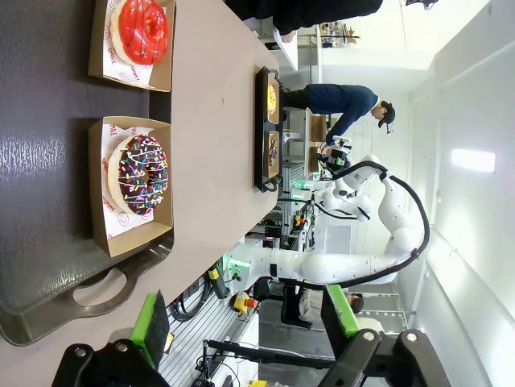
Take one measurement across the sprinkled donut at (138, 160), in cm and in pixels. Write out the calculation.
Real size ≈ 8.9 cm
Edges: (138, 135), (138, 214)
Size in the image = 214 - 135 = 79 px
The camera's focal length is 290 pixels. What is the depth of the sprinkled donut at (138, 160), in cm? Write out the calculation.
Depth = focal length * real size / size in the image = 290 * 8.9 / 79 = 32.7 cm
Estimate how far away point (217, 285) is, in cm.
94.2
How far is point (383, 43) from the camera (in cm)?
374.5
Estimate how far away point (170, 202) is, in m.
0.39
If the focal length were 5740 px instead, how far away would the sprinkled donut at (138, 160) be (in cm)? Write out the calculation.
Depth = focal length * real size / size in the image = 5740 * 8.9 / 79 = 646.7 cm
